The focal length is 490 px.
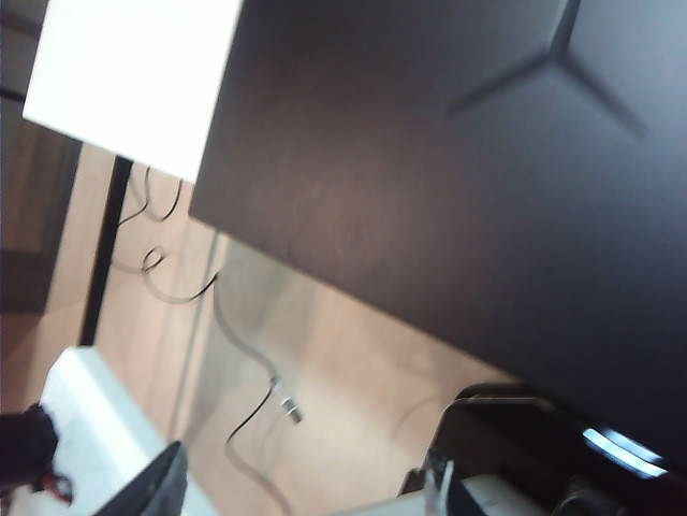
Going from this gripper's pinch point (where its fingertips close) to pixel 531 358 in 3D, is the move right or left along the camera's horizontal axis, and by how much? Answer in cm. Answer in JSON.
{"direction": "right", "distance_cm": 6.2}

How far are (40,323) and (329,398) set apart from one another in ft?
6.283

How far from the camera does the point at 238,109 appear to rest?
0.262 m

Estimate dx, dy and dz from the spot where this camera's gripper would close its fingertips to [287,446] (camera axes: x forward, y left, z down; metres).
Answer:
(1.166, 0.152, 0.452)

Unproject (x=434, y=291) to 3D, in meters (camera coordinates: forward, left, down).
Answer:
(0.168, -0.029, 0.012)

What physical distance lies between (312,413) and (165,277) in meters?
0.813

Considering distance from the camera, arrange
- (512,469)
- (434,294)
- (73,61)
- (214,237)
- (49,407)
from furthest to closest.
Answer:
(214,237)
(512,469)
(73,61)
(49,407)
(434,294)

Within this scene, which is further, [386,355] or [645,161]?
[386,355]

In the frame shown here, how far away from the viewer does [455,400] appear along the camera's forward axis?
938 mm

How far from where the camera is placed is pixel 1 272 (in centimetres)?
222.3

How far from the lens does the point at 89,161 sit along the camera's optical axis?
219.4cm

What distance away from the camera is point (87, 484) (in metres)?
0.373

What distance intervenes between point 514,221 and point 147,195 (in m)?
1.851

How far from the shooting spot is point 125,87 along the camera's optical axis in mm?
410

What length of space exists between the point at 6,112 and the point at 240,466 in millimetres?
1744

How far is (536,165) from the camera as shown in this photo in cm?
15.1

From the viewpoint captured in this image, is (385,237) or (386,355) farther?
(386,355)

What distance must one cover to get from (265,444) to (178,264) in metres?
0.694

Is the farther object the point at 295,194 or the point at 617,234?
the point at 295,194

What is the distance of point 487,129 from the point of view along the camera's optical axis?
163 mm

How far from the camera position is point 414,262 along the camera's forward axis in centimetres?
17.5

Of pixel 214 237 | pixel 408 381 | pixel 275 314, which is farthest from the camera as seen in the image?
pixel 214 237

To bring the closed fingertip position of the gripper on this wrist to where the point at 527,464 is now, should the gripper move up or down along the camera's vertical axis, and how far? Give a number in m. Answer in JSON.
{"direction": "down", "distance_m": 0.289}

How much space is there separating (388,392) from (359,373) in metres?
0.088

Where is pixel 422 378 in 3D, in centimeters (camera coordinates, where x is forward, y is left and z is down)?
(101.7, -15.1, 25.5)

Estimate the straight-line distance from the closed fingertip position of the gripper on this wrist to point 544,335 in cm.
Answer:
8.1

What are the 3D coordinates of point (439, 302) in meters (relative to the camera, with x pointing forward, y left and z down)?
(0.166, -0.031, 0.016)
